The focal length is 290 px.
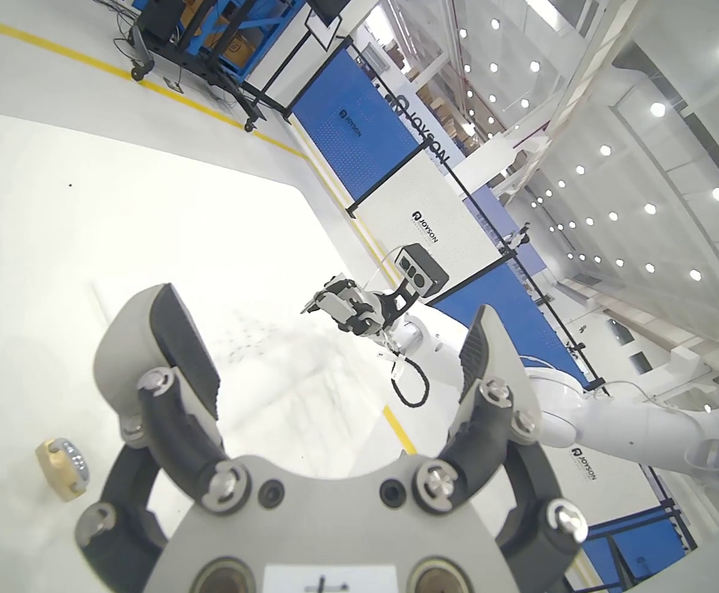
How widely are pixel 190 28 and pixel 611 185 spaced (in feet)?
20.791

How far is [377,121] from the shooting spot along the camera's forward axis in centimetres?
305.6

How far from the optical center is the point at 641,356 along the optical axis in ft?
15.952

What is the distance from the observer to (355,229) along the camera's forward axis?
343.4 cm

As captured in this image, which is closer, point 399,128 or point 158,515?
point 158,515

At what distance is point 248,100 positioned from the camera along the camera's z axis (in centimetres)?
243.8

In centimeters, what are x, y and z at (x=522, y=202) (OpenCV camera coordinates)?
(344.4, -198.3, 618.6)

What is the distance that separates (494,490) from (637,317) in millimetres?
4582

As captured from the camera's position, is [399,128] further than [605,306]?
No

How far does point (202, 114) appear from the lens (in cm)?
193.2

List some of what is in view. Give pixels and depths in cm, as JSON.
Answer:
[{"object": "padlock", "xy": [64, 470], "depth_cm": 16.6}]

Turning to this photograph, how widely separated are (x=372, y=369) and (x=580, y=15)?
561.1 cm

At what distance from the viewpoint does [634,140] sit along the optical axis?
13.441 ft

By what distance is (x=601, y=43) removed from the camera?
3.225 meters

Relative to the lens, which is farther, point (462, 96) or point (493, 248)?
point (462, 96)

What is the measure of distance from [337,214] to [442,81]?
4644mm

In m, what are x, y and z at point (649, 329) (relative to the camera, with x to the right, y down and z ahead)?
(4.843, 0.561, 4.776)

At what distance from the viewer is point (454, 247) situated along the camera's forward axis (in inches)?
122.42
